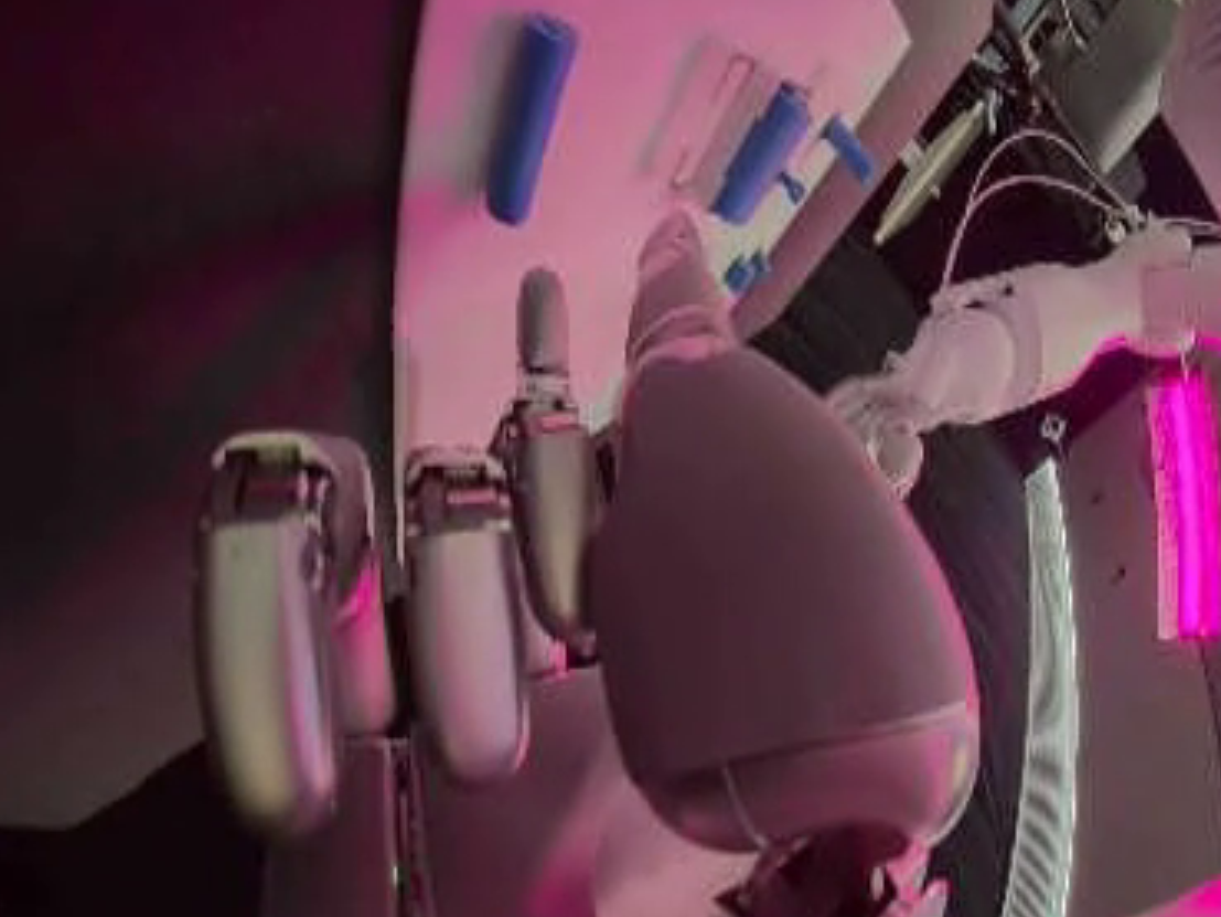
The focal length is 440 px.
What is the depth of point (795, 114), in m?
0.17
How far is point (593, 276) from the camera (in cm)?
21.7
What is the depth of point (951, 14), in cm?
30.2
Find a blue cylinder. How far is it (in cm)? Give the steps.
Pixel: (547, 48)
Opposite edges: (503, 218), (554, 16)
Size in the image = sqrt((554 - 503)^2 + (218 - 16)^2) = 208 px
True size: about 4.8 cm
Depth = focal length * true size / size in the image = 440 * 4.8 / 208 = 10.2 cm
